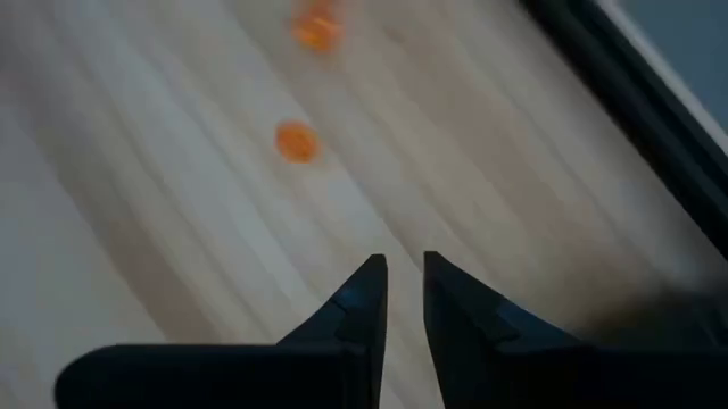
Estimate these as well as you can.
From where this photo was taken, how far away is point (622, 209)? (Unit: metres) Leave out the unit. 0.200
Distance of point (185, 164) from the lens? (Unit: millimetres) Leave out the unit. 219
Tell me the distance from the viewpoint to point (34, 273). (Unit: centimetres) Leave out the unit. 22.3
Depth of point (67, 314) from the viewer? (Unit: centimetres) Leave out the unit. 22.0
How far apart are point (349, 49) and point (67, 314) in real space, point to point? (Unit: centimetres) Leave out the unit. 23.0
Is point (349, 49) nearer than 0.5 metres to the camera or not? yes
